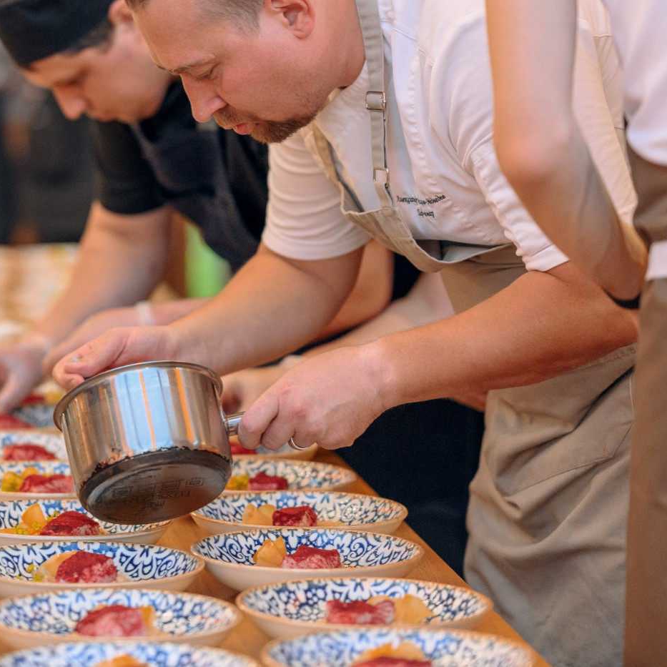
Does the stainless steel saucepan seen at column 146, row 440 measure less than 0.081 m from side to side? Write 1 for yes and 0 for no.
0
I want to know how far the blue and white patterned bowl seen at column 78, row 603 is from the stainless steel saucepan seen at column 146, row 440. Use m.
0.16
